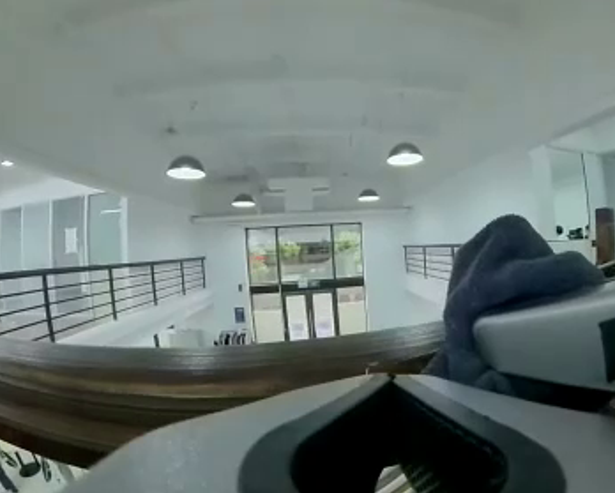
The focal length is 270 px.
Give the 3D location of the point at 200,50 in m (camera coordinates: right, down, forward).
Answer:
(-1.503, -2.437, 3.039)

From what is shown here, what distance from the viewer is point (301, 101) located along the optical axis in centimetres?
414.8

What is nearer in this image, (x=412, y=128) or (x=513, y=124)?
(x=513, y=124)

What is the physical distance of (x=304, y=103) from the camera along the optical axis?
13.806 feet

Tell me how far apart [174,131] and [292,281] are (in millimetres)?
4983

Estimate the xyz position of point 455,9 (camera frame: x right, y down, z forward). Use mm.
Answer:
(1406, -2651, 2030)

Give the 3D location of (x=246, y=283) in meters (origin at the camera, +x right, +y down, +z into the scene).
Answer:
(-1.771, 1.057, 7.936)

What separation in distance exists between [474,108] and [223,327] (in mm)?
8111

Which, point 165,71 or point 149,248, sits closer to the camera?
point 165,71

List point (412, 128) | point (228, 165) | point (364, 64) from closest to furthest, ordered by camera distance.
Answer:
point (364, 64)
point (412, 128)
point (228, 165)

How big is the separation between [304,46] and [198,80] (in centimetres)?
163.8

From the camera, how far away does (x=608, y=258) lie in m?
1.390

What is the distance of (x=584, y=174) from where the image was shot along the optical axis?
253.4cm

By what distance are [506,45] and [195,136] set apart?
17.823ft

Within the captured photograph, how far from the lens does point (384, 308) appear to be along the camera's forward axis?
25.615ft

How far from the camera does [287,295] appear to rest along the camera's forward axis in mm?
8103

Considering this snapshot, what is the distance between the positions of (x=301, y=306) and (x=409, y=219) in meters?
4.168

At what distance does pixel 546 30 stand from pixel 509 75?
30.72 inches

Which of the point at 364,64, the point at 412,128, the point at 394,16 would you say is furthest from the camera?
the point at 412,128

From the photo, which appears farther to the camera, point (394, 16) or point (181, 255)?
point (181, 255)

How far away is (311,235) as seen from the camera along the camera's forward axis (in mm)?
8100

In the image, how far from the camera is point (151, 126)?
4.435m

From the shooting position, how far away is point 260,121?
4746 mm
